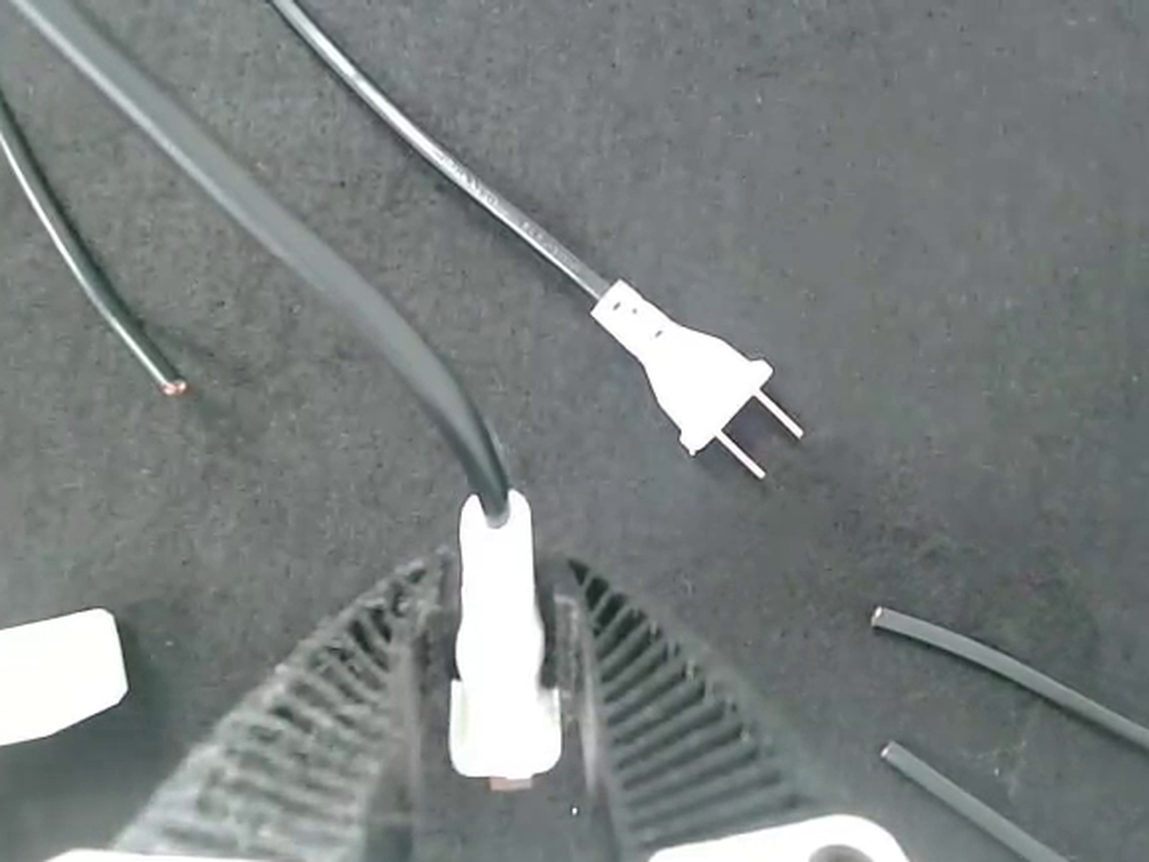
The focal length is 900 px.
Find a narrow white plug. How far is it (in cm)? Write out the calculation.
Location: (506, 718)
Edges: (506, 522), (506, 779)
Size in pixels = 779 - 522 = 257 px
Real size ≈ 3.3 cm
Depth = focal length · real size / size in pixels = 900 · 3.3 / 257 = 11.6 cm
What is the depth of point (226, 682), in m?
0.194
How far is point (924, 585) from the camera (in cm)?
19.5
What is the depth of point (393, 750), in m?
0.091
